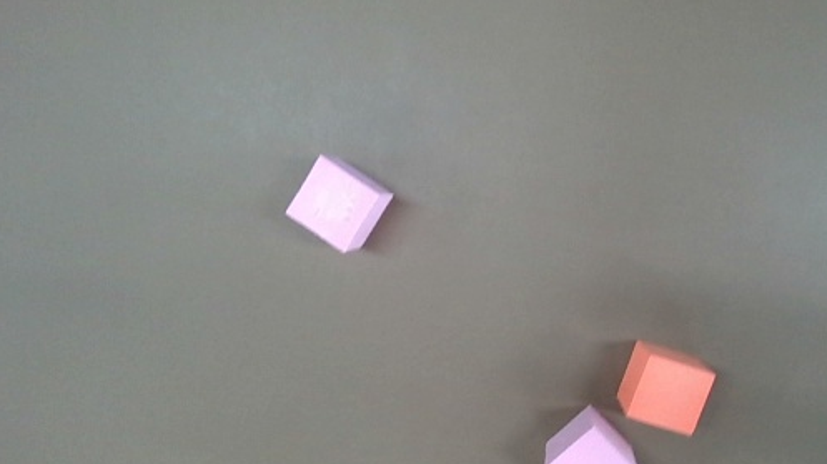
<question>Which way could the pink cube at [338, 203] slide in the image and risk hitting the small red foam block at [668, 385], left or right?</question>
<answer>Right.</answer>
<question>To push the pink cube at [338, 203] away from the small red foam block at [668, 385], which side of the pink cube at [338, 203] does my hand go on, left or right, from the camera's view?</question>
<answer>Right.</answer>
